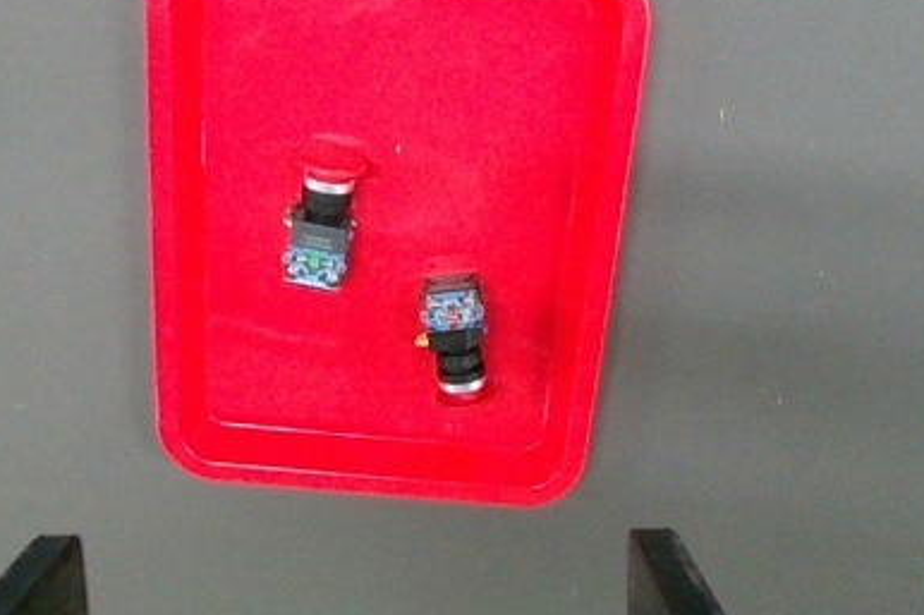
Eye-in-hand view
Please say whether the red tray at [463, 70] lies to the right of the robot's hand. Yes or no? yes
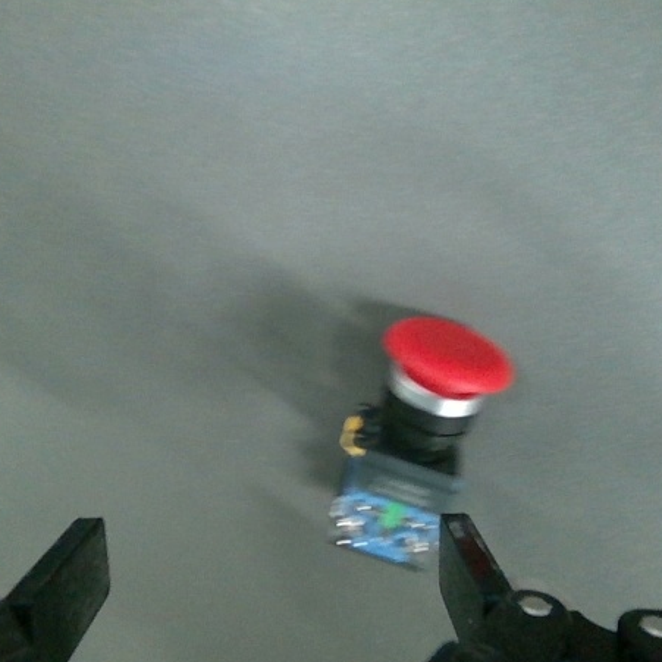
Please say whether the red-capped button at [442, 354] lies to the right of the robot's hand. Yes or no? yes
